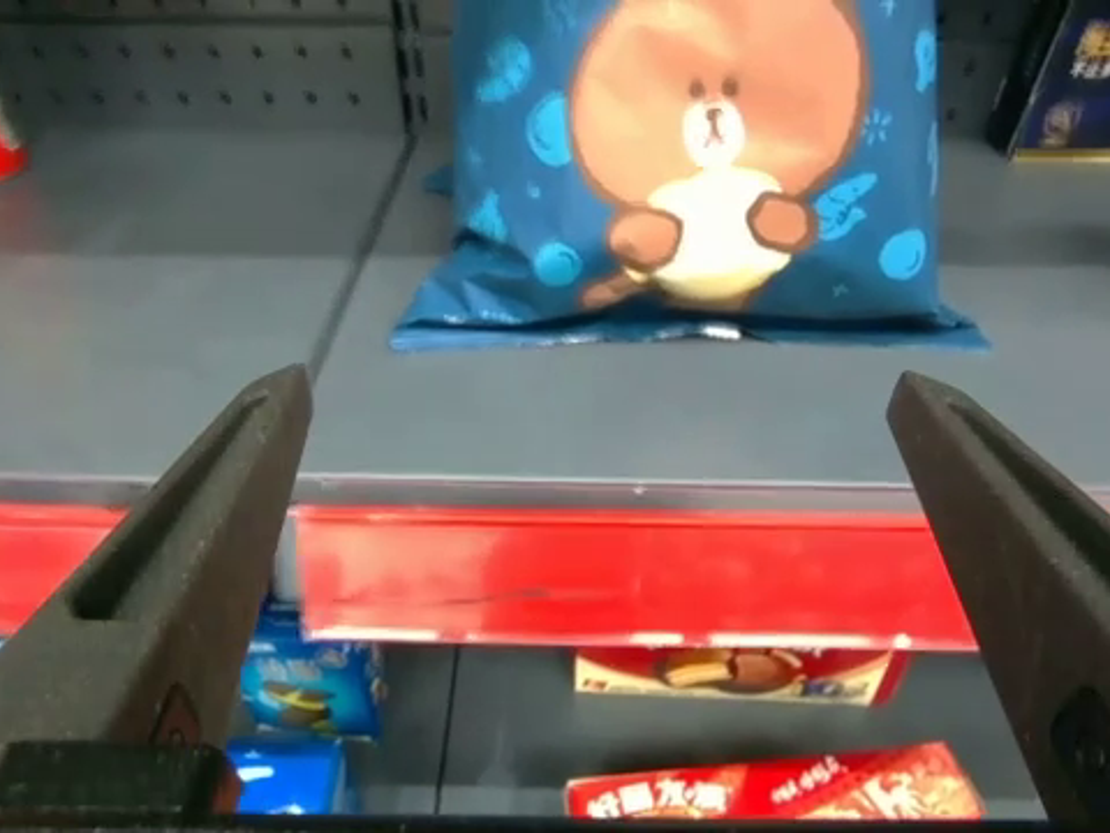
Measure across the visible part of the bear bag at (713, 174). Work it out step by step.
Real span ≈ 14.7 cm
Opposite edges: (454, 174), (937, 174)
Span in the image = 937 − 454 = 483 px
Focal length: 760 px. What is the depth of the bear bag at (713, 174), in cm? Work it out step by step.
Distance from the camera = focal length × real span ÷ span in the image = 760 × 14.7 ÷ 483 = 23.1 cm
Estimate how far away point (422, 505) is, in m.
0.211
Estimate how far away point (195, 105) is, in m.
0.415
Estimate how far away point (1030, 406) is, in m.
0.232
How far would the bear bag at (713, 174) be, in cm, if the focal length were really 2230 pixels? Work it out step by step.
Distance from the camera = focal length × real span ÷ span in the image = 2230 × 14.7 ÷ 483 = 67.9 cm
